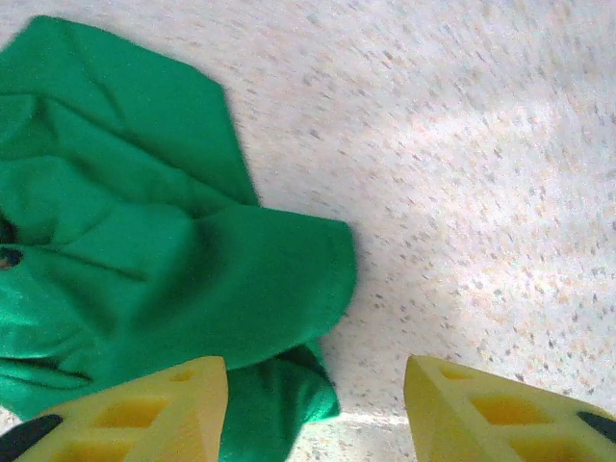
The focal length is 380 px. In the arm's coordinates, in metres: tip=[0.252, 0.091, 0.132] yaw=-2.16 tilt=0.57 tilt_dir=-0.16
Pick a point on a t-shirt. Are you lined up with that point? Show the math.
T-shirt: pixel (144, 242)
Going straight down, the gripper lands at: (370, 308)
Offset right in the picture ≈ -0.126 m
Offset up in the picture ≈ 0.040 m
Picture right, in the arm's axes = (cos(yaw), sin(yaw)) = (cos(-2.16), sin(-2.16)) = (-0.556, -0.831)
Picture up, in the arm's axes = (-sin(yaw), cos(yaw)) = (0.831, -0.556)
Move = offset right × picture right + offset up × picture up = -0.126 × (-0.556, -0.831) + 0.040 × (0.831, -0.556) = (0.103, 0.082) m
Target = tip + move = (0.252, 0.091) + (0.103, 0.082) = (0.355, 0.173) m
Length of the move = √(0.103² + 0.082²) = 0.132 m
Lined up (within 0.02 m)? 0.132 ≥ 0.02, so no
